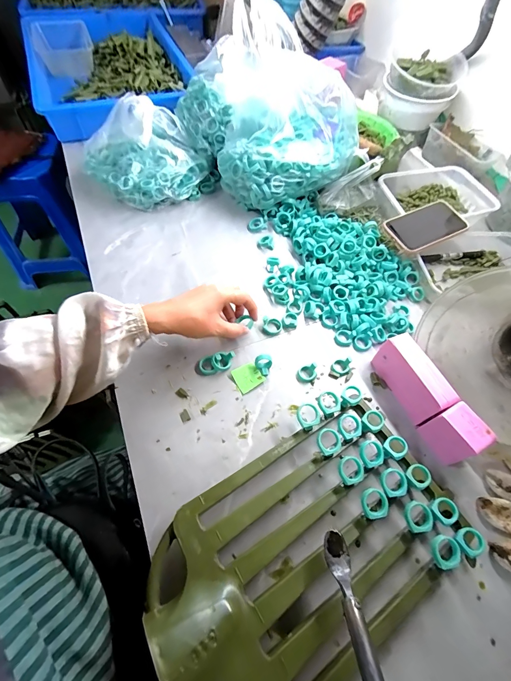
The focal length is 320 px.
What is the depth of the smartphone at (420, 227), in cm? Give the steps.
Opposite edges: (393, 241), (457, 211)
True size parallel to the image plane ≈ 12.6 cm
Apparent size = √((457 - 393)² + (241 - 211)²) = 71 px
Distance = focal length × true size / apparent size = 320 × 12.6 / 71 = 56.8 cm
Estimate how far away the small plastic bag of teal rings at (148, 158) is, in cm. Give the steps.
Opposite edges: (103, 123), (199, 195)
True size parallel to the image plane ≈ 23.2 cm
Apparent size = √((199 - 103)² + (195 - 123)²) = 120 px
Distance = focal length × true size / apparent size = 320 × 23.2 / 120 = 61.9 cm
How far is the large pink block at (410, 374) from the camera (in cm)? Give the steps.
Opposite edges: (385, 341), (439, 414)
True size parallel to the image plane ≈ 12.4 cm
Apparent size = √((439 - 385)² + (414 - 341)²) = 91 px
Distance = focal length × true size / apparent size = 320 × 12.4 / 91 = 43.6 cm
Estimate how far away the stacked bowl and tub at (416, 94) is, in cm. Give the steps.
Opposite edges: (379, 91), (459, 90)
True size parallel to the image plane ≈ 18.5 cm
Apparent size = √((459 - 379)² + (91 - 90)²) = 80 px
Distance = focal length × true size / apparent size = 320 × 18.5 / 80 = 74.0 cm
